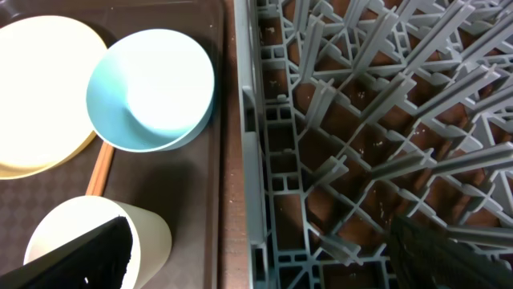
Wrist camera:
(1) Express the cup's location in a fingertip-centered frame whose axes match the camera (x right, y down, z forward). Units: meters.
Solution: (-0.077, 0.035, 0.104)
